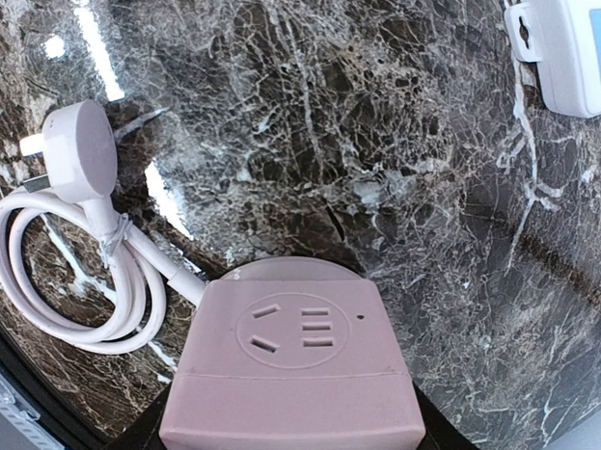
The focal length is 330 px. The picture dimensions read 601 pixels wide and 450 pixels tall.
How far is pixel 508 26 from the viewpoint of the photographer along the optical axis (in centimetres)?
10.7

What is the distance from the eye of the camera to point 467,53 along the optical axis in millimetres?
114

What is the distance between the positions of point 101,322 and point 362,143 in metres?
0.162

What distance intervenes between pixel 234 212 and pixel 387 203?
2.54 inches

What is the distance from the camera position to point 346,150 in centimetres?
12.8

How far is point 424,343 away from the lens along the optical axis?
17.3 cm

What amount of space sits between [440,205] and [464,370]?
4.95 inches

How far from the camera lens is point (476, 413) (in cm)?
6.5

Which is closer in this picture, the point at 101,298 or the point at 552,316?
the point at 101,298

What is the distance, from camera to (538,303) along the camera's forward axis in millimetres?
172

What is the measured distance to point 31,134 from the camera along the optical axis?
11.3 centimetres

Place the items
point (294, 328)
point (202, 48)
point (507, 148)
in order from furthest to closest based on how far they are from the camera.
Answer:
point (507, 148) > point (202, 48) > point (294, 328)

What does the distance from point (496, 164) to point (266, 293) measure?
0.387ft

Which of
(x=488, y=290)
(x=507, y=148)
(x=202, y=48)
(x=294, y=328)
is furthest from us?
(x=488, y=290)

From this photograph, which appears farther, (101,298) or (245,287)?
(101,298)

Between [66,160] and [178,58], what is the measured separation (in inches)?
2.23

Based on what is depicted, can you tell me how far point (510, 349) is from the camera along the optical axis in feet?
0.611

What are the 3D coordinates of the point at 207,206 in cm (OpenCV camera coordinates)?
(-3.8, -0.8, 13.4)

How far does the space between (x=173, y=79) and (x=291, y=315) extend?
0.096 m

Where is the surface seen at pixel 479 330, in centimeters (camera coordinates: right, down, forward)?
(10.9, 6.4, 17.4)

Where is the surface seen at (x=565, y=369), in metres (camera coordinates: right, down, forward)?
(0.240, 0.130, 0.212)

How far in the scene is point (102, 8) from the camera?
9.7 cm
